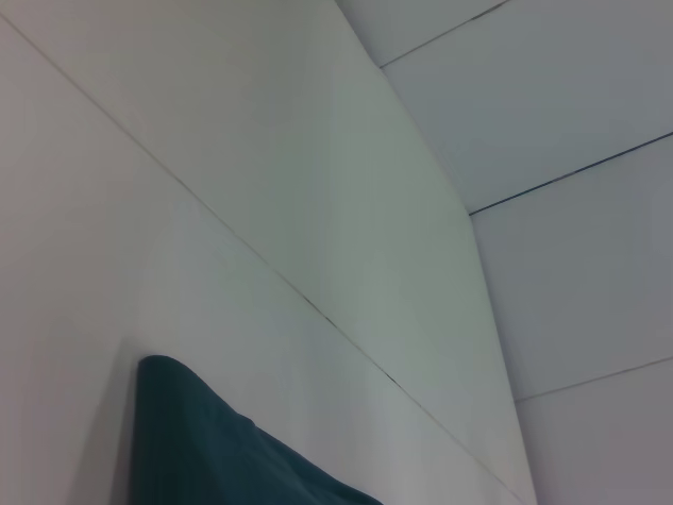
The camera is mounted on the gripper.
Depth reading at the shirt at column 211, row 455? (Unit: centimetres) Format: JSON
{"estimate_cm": 28.7}
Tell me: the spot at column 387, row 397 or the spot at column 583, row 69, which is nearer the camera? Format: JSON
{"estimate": "spot at column 387, row 397"}
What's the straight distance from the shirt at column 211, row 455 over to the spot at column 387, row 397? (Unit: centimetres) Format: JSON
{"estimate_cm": 29.0}
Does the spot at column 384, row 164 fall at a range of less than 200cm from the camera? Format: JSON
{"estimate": true}
